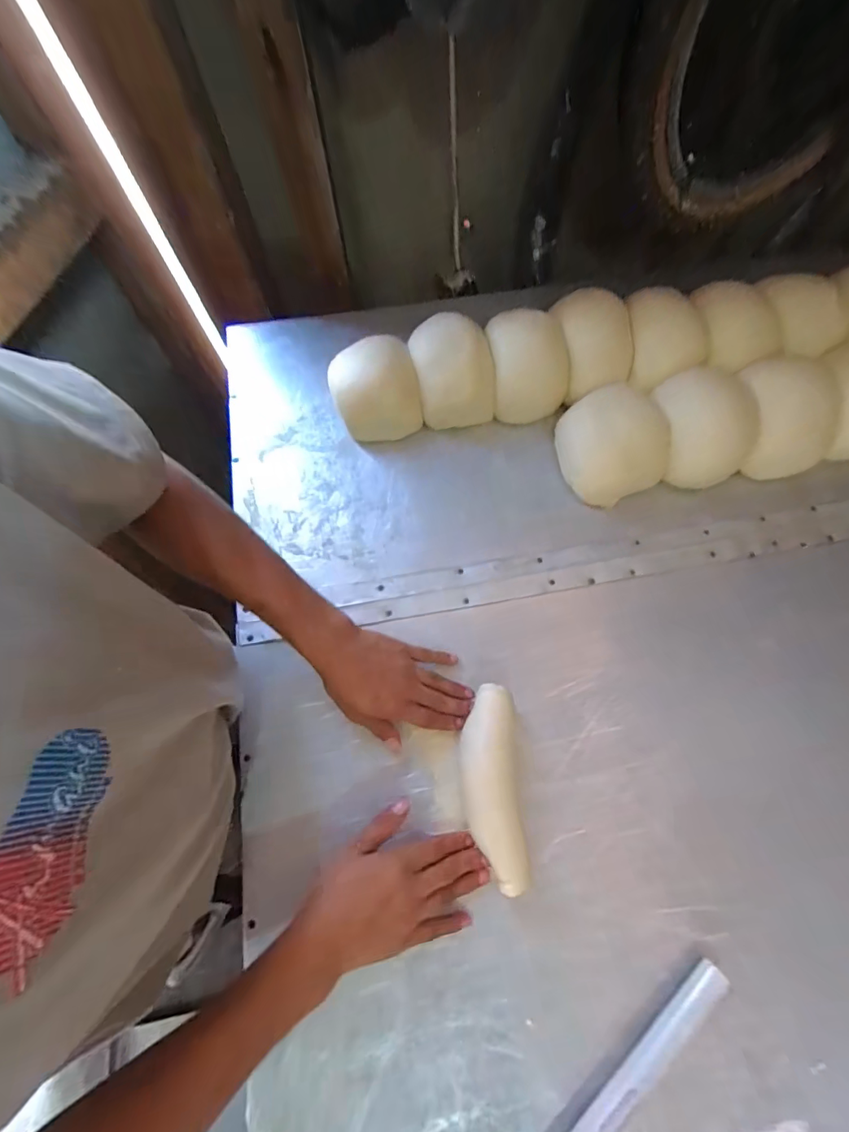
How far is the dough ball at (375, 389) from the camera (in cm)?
56.3
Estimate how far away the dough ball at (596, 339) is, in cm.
55.7
